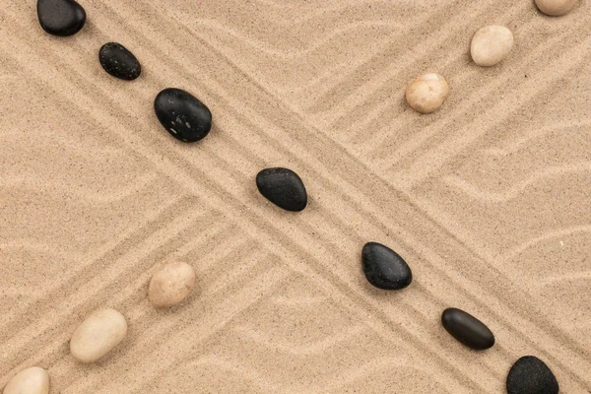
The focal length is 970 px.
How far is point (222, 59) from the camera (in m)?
0.60
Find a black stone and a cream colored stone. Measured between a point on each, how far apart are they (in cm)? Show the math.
Black stone: at (182, 114), depth ≈ 58.4 cm
Cream colored stone: at (98, 335), depth ≈ 56.8 cm
Difference across the image ≈ 13.9 cm
Depth difference = 58.4 − 56.8 = 1.6 cm
Distance = √(difference across the image² + depth difference²) = √(13.9² + 1.6²) = 14.0 cm
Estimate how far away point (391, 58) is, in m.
0.61
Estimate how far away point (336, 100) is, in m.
0.61
